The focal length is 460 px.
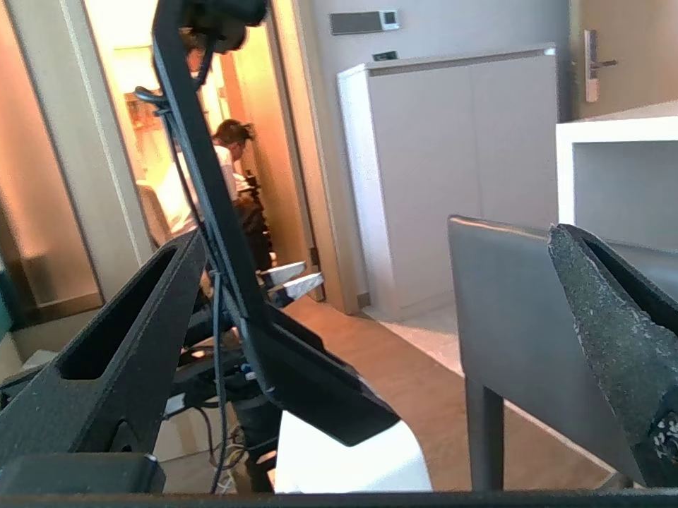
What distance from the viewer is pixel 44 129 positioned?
170.4cm

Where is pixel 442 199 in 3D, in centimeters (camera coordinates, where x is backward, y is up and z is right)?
(-212.7, 25.3, 48.5)

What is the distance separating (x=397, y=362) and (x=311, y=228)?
0.916 m

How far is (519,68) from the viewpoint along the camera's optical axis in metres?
2.159

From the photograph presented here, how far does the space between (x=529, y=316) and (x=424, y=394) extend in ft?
3.673

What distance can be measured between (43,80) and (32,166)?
0.329m

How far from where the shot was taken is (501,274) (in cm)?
55.9

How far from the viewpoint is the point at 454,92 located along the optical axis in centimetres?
204.4

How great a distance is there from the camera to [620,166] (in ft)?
3.497

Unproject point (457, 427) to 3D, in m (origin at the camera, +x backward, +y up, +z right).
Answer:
(-1.377, -0.527, 0.360)

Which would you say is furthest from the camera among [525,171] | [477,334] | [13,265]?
[525,171]

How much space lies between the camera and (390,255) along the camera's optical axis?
2.071 metres

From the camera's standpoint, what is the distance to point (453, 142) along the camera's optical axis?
6.861 ft

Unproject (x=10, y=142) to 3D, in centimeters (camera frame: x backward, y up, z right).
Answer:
(-170.6, 41.5, -121.4)

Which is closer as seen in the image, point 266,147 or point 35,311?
point 35,311

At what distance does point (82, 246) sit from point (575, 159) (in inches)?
70.15

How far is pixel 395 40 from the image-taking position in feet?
6.930

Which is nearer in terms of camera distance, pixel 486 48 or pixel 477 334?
pixel 477 334

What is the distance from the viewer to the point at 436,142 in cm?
206.0

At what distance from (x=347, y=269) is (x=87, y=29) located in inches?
55.72

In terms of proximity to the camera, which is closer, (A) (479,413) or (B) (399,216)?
(A) (479,413)

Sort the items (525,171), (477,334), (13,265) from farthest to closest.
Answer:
(525,171)
(13,265)
(477,334)

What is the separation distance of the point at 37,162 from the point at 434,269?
1711mm
